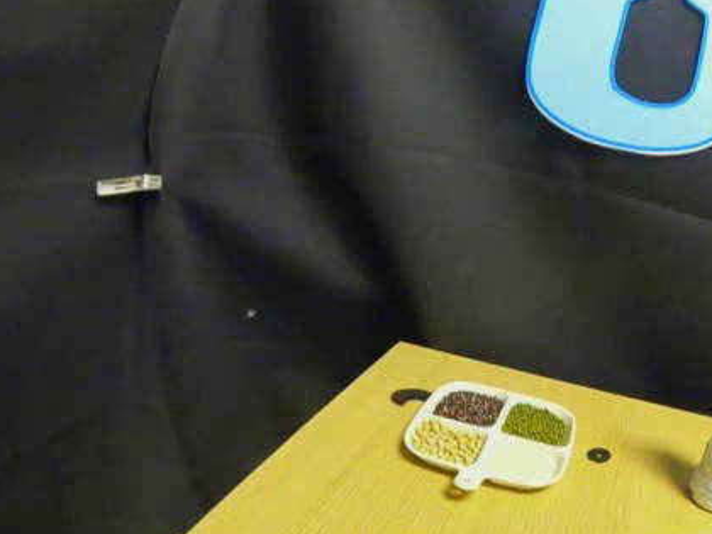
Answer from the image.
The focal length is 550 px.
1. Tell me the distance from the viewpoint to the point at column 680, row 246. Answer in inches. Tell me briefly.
In this image, the depth of the point at column 680, row 246 is roughly 23.4 in.
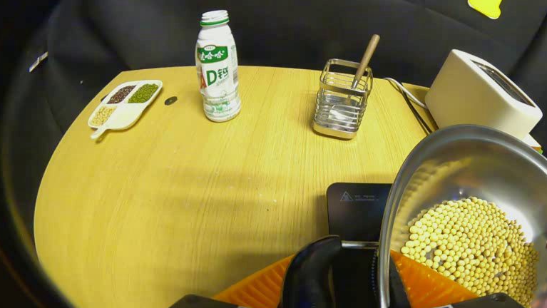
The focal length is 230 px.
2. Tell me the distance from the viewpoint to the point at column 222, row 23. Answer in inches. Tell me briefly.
In this image, the depth of the point at column 222, row 23 is roughly 10.4 in.
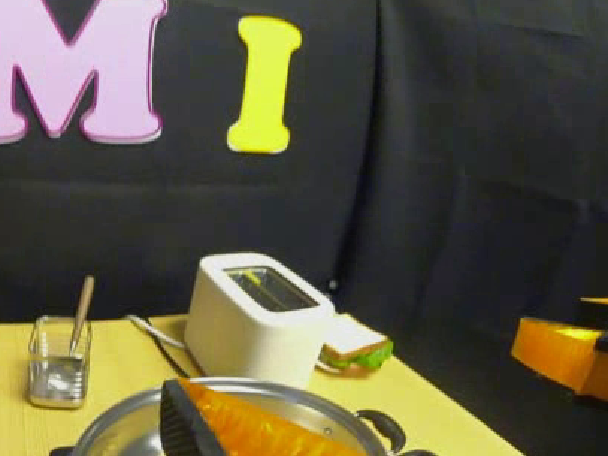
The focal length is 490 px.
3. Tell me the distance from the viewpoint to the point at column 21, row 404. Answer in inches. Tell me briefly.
In this image, the depth of the point at column 21, row 404 is roughly 19.5 in.
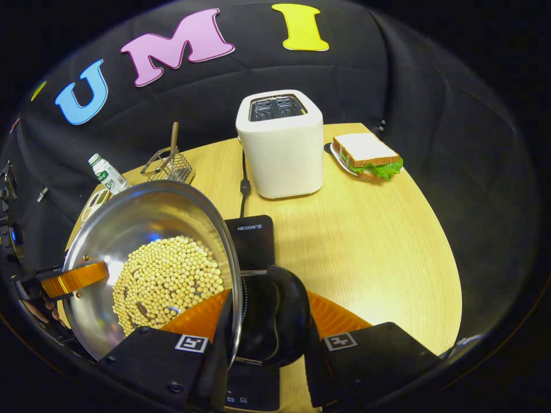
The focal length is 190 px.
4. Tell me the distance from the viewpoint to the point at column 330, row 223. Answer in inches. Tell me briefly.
In this image, the depth of the point at column 330, row 223 is roughly 11.7 in.
